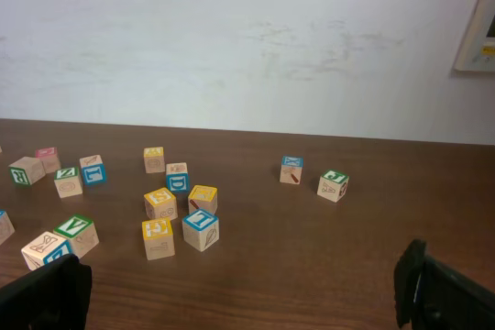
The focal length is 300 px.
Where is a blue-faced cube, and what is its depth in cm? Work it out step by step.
Position in the image: (93, 164)
Edges: (90, 157), (95, 183)
Size in pixels = sqrt((95 - 90)**2 + (183 - 157)**2) = 26 px
Physical size ~ 4.0 cm
Distance from the camera = focal length * physical size / size in pixels = 300 * 4.0 / 26 = 46.2 cm
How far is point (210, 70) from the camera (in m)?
0.58
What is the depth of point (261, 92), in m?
0.59
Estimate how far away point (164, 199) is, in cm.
36.6
